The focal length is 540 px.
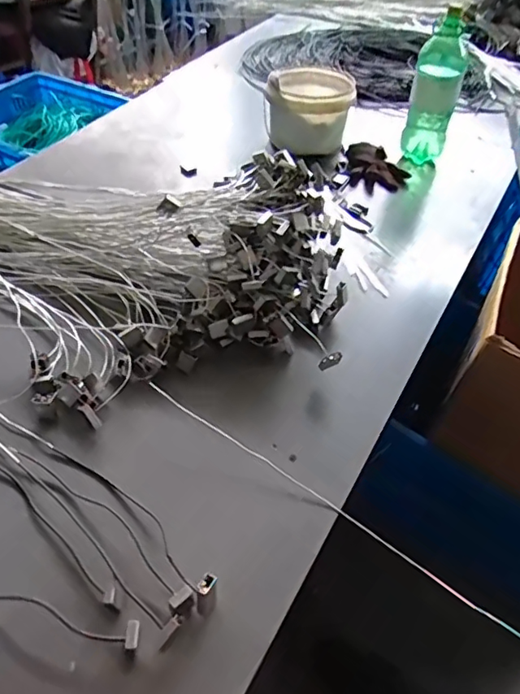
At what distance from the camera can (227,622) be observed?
0.577 metres

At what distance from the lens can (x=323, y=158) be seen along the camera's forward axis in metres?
1.359

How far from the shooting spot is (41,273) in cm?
97.5

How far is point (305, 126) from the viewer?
4.235 ft

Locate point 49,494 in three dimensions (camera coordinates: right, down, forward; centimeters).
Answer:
(-26.2, 18.3, 66.7)

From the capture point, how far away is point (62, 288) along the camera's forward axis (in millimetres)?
946

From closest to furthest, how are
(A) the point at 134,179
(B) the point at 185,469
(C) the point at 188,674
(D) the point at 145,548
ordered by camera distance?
(C) the point at 188,674 → (D) the point at 145,548 → (B) the point at 185,469 → (A) the point at 134,179

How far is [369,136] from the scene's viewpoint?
1546 mm

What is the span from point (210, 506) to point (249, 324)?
279 mm

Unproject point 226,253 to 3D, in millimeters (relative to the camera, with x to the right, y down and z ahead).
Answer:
(-55, -150, 870)

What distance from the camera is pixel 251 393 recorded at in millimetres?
856

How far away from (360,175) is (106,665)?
3.578ft

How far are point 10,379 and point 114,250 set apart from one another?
0.298 m

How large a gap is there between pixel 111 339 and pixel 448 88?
0.913 meters

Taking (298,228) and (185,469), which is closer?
(185,469)

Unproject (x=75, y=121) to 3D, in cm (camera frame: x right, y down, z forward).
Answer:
(-60.6, -73.9, 176.4)

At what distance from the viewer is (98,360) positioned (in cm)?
84.5

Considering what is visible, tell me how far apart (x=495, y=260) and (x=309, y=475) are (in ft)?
2.843

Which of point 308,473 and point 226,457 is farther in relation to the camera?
point 308,473

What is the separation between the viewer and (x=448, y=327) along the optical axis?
1527mm

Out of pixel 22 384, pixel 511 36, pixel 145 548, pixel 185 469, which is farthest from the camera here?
pixel 511 36

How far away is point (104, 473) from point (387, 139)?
1.224 m
